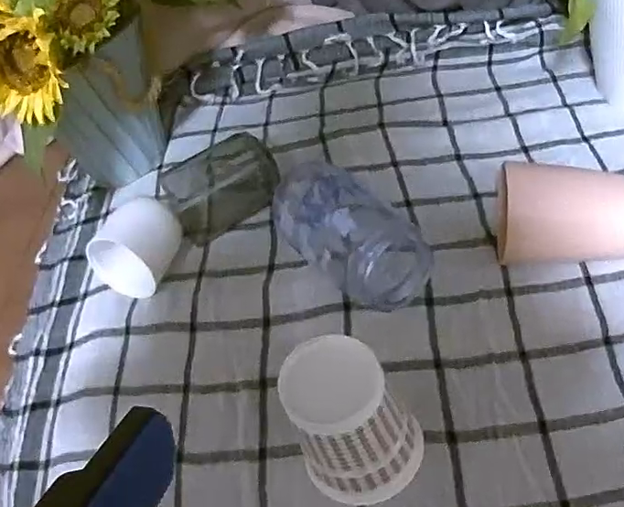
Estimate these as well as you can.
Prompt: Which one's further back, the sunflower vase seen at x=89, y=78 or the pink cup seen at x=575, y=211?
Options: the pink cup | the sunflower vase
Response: the sunflower vase

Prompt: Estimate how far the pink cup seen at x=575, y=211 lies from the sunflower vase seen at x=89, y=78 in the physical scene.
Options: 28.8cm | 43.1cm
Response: 43.1cm

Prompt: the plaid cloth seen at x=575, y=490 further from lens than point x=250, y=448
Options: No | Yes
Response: No

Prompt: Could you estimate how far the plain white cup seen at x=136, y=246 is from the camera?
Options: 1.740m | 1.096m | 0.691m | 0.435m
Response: 0.435m

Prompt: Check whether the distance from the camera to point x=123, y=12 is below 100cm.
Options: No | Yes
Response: Yes

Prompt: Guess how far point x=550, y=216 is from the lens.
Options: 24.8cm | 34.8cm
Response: 34.8cm

